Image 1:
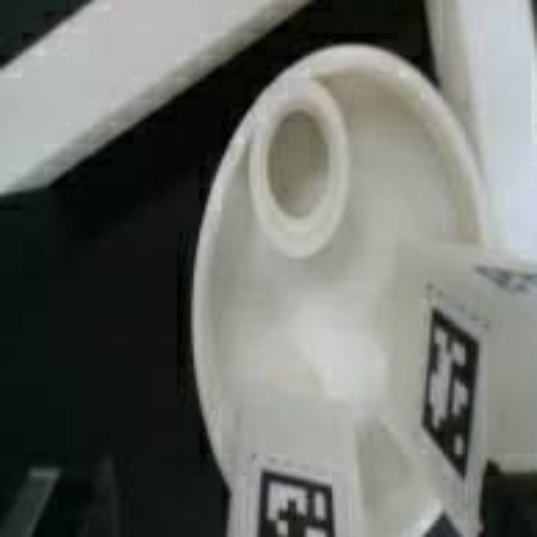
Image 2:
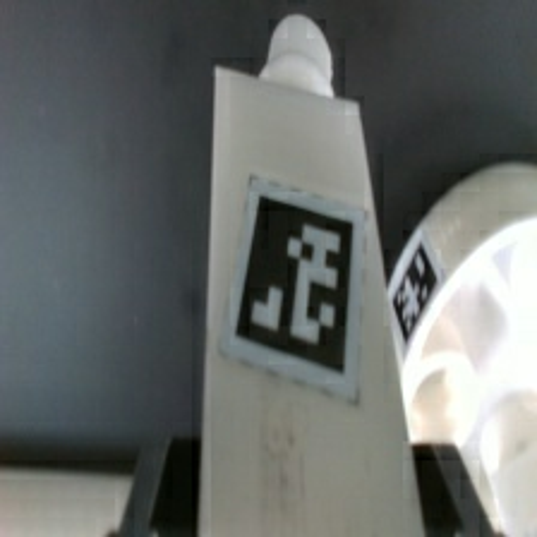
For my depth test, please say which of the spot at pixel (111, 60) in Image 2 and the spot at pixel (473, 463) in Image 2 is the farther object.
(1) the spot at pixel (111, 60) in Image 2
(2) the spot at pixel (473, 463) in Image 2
2
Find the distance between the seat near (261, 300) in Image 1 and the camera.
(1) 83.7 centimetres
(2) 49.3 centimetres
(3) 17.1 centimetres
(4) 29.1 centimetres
3
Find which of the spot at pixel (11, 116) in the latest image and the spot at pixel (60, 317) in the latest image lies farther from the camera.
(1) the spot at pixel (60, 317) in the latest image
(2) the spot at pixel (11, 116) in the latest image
1
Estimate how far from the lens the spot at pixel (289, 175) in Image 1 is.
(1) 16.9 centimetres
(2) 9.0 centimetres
1
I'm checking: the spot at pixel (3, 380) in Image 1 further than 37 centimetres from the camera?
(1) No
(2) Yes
1
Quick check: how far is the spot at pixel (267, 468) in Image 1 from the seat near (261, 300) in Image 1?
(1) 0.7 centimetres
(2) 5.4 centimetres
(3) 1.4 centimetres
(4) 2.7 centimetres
2
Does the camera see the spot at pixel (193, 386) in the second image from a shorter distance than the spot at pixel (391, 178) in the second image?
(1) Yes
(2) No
2
